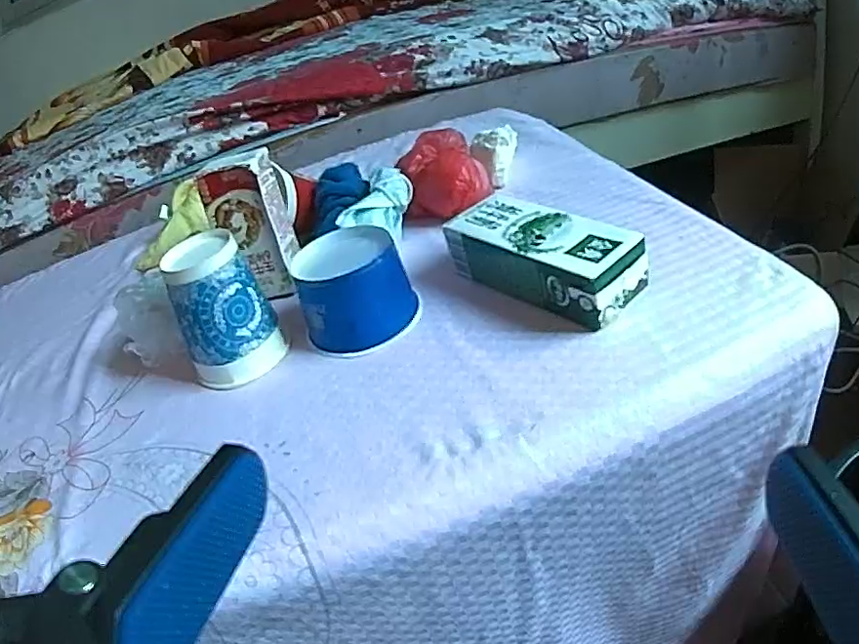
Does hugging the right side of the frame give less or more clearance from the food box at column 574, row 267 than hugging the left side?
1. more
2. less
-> 2
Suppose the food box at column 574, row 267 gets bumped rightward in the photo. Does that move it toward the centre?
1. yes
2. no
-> 2
